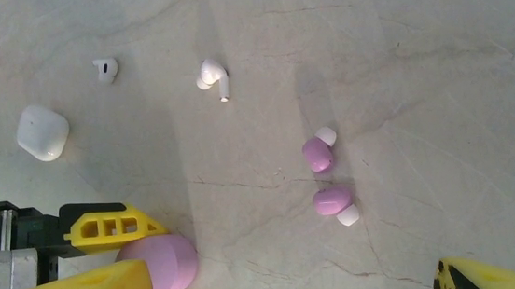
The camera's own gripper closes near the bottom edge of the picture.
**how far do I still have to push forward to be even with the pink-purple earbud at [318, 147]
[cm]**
I'd say 11.9 cm.

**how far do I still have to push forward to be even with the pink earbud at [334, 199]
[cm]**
I'd say 10.0 cm.

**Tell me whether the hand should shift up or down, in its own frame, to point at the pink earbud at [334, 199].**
Shift down.

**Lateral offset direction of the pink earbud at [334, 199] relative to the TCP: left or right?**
right

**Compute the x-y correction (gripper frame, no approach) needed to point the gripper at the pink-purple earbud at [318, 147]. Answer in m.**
Move 0.017 m right and 0.024 m down.

